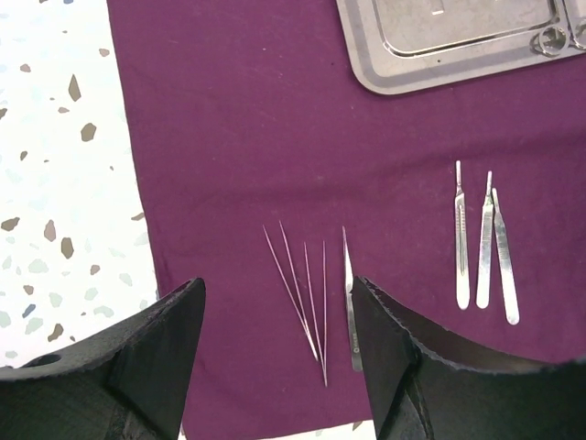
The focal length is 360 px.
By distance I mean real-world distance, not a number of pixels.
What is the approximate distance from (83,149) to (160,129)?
0.077 meters

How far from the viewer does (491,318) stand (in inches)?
12.76

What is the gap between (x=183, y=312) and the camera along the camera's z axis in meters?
0.117

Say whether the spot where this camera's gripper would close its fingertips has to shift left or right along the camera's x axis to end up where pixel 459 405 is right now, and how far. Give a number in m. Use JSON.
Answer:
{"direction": "right", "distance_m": 0.034}

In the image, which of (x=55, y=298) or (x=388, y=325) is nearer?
(x=388, y=325)

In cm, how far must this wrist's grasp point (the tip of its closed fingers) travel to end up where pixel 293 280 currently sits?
18.3

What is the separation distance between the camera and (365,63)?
332mm

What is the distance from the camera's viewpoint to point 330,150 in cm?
33.2

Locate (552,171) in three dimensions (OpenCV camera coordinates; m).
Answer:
(0.234, -0.047, 0.326)

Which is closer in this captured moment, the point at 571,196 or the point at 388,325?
the point at 388,325

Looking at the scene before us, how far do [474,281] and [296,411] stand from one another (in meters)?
0.202

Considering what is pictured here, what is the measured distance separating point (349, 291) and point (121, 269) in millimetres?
214

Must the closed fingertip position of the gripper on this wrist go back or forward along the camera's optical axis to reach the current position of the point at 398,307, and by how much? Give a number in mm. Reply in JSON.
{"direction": "back", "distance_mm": 43}

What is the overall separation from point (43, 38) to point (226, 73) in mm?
184

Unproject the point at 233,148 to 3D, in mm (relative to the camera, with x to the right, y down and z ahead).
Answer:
(-62, -70, 334)

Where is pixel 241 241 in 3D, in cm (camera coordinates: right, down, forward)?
(-5.4, 1.7, 33.1)

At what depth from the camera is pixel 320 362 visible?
32.6 centimetres

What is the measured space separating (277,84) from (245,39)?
54 mm

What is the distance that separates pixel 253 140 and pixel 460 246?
0.704ft

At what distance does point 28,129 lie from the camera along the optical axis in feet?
1.117

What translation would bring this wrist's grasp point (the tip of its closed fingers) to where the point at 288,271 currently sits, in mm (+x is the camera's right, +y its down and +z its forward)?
(-1, 20, 181)

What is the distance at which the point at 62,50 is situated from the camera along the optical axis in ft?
1.122

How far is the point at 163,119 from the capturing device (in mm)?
337

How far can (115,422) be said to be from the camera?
7.2 cm
